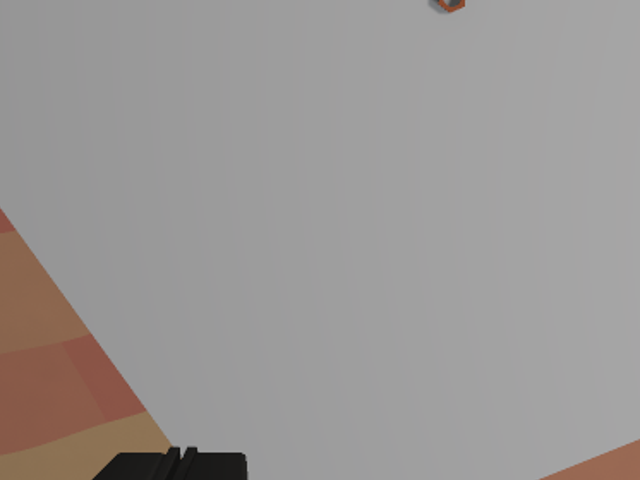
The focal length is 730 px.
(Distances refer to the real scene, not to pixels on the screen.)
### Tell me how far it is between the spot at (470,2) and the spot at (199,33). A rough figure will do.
10 cm

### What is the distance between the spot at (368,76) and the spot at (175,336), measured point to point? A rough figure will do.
14 cm

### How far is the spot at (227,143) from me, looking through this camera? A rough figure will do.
30 cm

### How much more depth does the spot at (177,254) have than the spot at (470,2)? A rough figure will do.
5 cm

